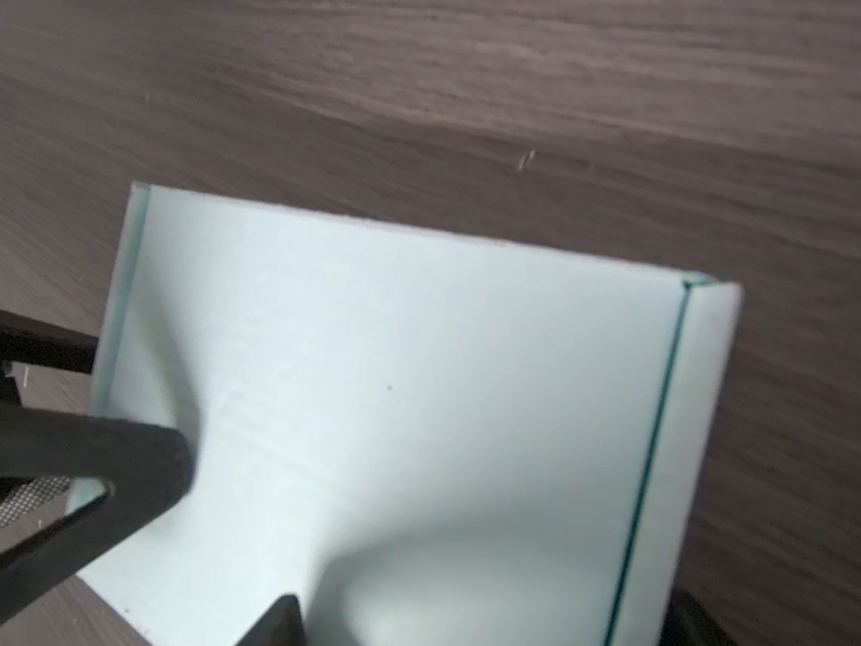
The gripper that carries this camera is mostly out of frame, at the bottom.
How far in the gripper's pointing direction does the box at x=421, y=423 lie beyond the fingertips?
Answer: 0.4in
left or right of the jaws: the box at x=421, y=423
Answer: left
